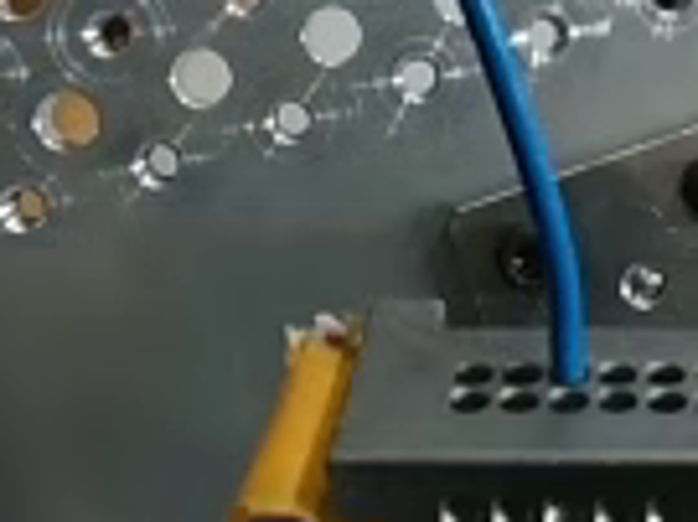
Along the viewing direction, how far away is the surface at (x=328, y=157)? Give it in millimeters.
233 mm
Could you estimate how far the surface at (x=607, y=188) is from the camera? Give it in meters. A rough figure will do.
0.23 m
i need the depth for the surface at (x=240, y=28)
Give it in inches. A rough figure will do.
9 in
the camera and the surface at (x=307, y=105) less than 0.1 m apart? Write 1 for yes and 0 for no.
0
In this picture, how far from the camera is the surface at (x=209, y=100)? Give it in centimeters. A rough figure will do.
23 cm
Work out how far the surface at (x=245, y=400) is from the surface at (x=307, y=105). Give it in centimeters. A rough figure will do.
5 cm
